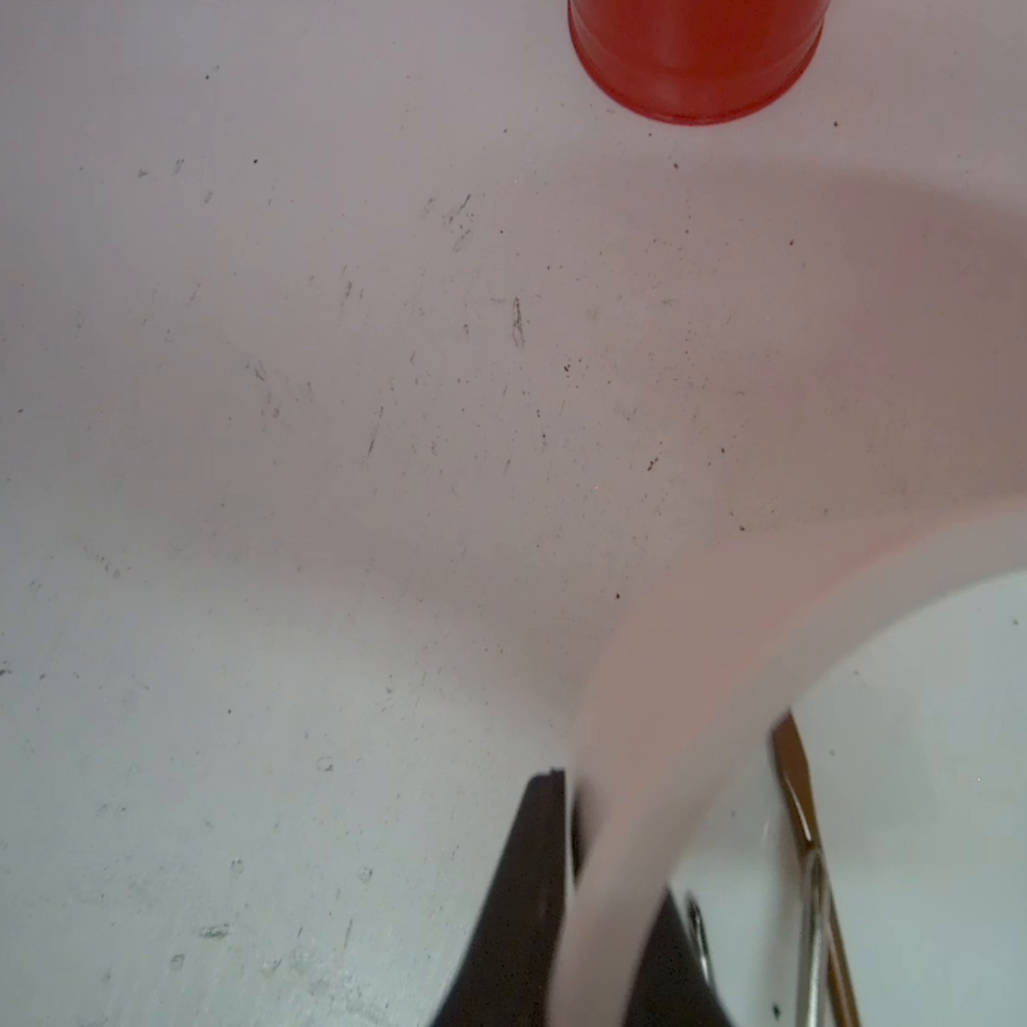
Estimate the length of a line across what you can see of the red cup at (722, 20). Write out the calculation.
Physical size ~ 8.3 cm
Endpoints: (569, 20), (823, 20)
Size in the image = 823 - 569 = 254 px
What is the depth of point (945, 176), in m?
0.208
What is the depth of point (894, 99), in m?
0.215
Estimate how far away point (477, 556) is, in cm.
18.7
